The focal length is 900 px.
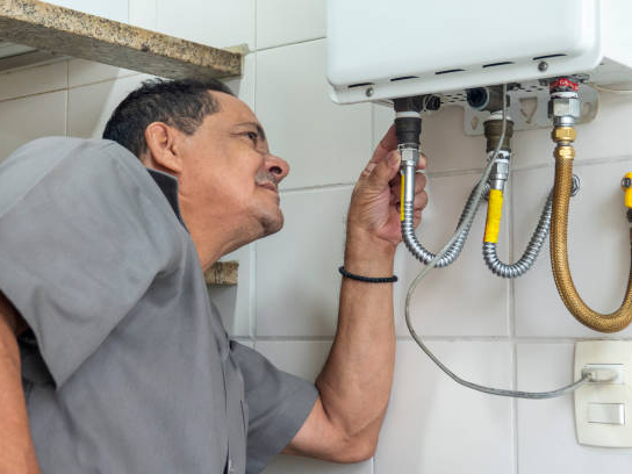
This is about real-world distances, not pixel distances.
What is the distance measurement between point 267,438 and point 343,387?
0.13m

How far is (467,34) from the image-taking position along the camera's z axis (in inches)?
35.9

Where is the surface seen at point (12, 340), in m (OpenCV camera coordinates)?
(-0.28, 0.10, 0.82)

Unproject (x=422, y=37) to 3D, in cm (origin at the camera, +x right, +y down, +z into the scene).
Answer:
(11, -21, 94)

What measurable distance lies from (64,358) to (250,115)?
53 cm

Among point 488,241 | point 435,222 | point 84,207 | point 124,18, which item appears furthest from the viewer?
point 124,18

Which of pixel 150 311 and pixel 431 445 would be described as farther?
pixel 431 445

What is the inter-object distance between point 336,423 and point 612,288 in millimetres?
420

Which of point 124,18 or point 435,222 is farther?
point 124,18

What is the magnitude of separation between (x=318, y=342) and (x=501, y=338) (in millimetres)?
295

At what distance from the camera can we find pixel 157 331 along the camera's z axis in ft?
3.19

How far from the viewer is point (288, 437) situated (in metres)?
1.24

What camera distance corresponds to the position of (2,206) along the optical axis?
82cm

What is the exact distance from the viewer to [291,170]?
1.36 metres

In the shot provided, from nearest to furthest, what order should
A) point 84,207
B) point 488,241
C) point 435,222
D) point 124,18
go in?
point 84,207 < point 488,241 < point 435,222 < point 124,18

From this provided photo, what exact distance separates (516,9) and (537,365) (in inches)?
17.6

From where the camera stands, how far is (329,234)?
131 cm

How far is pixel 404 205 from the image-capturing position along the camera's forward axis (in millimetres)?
1053

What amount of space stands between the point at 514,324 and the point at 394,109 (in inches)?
12.2

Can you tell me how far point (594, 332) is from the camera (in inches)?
41.7

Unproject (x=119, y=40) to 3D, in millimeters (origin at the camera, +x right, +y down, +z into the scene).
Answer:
(-276, -276, 1258)

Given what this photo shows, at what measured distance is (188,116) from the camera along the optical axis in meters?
1.23

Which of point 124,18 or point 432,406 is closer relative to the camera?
point 432,406
